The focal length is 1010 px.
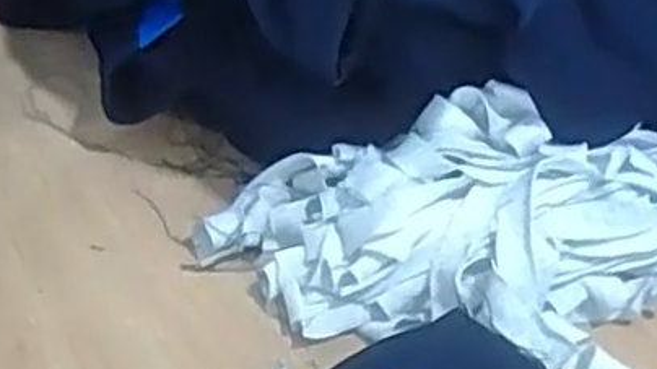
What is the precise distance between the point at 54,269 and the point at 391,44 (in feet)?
0.69

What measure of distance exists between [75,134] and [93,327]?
12.0 centimetres

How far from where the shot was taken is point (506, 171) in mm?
519

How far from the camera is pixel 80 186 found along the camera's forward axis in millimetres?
562

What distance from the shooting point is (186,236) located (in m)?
0.55

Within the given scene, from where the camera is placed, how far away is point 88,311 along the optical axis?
1.732 ft

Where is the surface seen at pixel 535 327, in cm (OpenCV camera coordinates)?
(10.2, 7.0, 49.3)

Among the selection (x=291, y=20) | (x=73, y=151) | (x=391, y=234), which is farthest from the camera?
(x=73, y=151)

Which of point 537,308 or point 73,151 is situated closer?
point 537,308

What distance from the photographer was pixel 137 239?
0.55 m

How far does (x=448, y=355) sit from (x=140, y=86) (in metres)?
0.22

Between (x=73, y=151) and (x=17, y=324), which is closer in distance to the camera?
(x=17, y=324)

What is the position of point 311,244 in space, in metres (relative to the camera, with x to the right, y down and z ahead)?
(-0.009, 0.031, 0.525)

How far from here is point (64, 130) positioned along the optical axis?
0.59 meters

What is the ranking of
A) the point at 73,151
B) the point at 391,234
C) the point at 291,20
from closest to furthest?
the point at 291,20 → the point at 391,234 → the point at 73,151

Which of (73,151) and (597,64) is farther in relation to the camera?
(73,151)

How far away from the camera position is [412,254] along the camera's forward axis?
505 millimetres

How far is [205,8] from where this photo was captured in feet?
1.73

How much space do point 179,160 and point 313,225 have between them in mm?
101

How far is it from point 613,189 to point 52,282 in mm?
294

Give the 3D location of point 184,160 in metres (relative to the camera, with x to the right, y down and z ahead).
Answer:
(-0.081, -0.014, 0.582)

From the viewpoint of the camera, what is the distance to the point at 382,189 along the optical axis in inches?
20.20

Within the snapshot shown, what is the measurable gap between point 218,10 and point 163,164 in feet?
0.34
